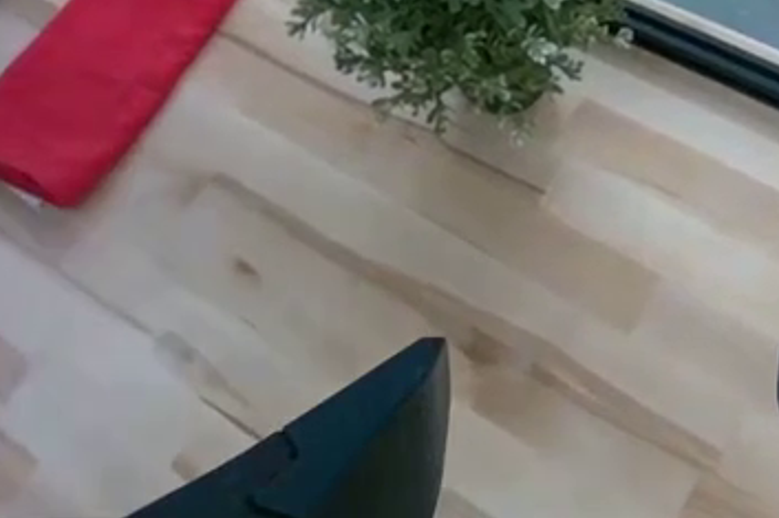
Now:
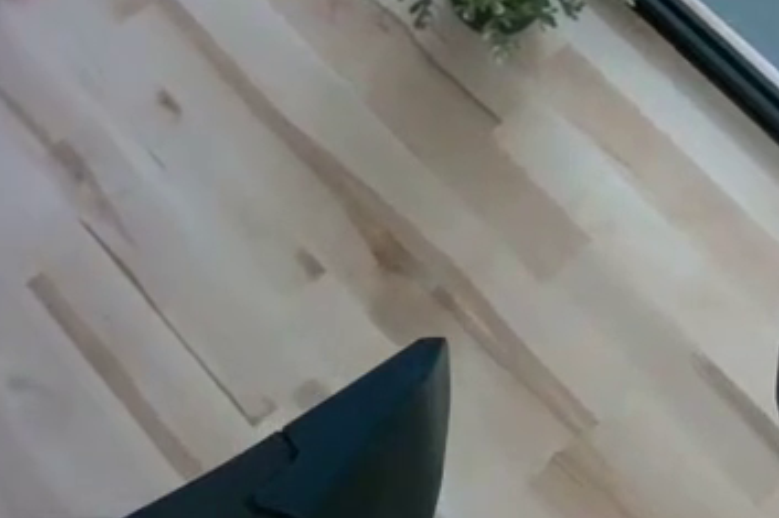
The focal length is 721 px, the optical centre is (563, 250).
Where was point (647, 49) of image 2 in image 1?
[660, 78]
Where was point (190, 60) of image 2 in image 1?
[253, 224]
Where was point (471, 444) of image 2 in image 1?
[605, 507]
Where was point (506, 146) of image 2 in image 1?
[555, 213]
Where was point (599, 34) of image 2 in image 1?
[611, 79]
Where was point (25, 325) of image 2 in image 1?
hidden
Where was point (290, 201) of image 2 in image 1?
[373, 325]
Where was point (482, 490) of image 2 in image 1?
out of view
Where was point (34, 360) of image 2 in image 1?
out of view
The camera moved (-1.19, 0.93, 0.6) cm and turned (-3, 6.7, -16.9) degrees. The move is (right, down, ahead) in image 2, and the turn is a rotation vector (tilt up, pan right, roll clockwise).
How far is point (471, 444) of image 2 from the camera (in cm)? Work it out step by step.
Match in image 1: (605, 507)
Lens distortion: small
With the camera's turn undone = (605, 507) rotated by (3, -6.7, 16.9) degrees = (452, 456)
Shift in x = 452 - 471 = -19 px
Pixels from centre = 452 - 563 = -111 px
Depth = (focal length × move right - pixels from centre × move ahead) / shift = (721 × (-1.19) - (-111) × 0.6) / (-19) = (-857.99 - (-66.6)) / (-19) = -791.39 / (-19) = 41.7 cm
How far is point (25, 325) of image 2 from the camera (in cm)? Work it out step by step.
Match in image 1: hidden, so can't triangulate
Depth ≈ 40.8 cm
